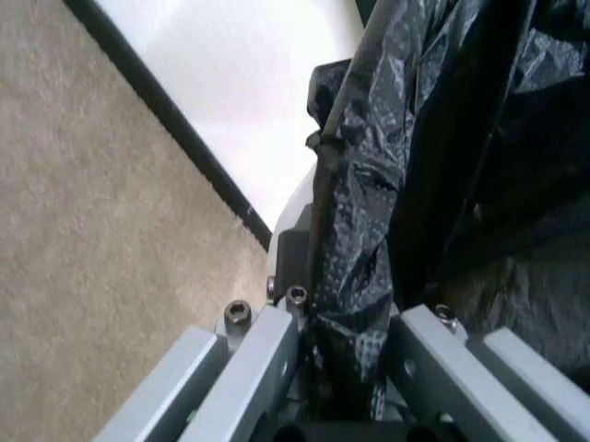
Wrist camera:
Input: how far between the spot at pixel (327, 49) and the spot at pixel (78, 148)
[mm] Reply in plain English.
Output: It comes to 393 millimeters.
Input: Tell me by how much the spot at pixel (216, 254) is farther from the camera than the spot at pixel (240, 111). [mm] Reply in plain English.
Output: The gap is 140 millimeters.
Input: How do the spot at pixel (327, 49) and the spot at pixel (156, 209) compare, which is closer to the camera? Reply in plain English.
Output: the spot at pixel (327, 49)
